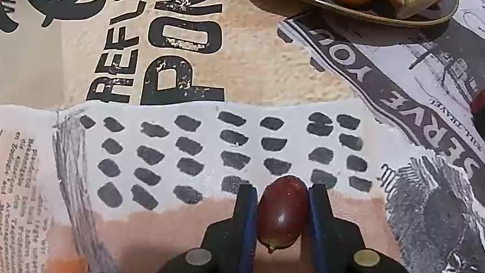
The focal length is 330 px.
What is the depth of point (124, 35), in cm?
16.5
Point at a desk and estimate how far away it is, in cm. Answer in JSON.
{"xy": [17, 114], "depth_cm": 12.6}
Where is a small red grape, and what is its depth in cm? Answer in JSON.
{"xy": [283, 212], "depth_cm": 11.4}
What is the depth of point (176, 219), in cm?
11.4
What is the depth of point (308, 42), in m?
0.179
